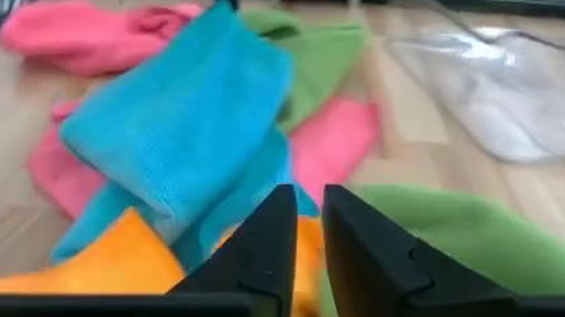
Operator: To center the gripper on the pink towel at (94, 41), go left or right?
Robot: left
Operator: How far ahead of the fingertips is the sky-blue microfiber towel at (170, 129), measured along the gripper's pointing direction? Use meters.
Robot: 0.151
Operator: The sky-blue microfiber towel at (170, 129) sideways from the fingers: how far? Use meters. Positive means right.
Robot: -0.073
Operator: How much reach is still needed along the approach axis to get level with the pink towel at (94, 41)? Use meters.
Robot: 0.324
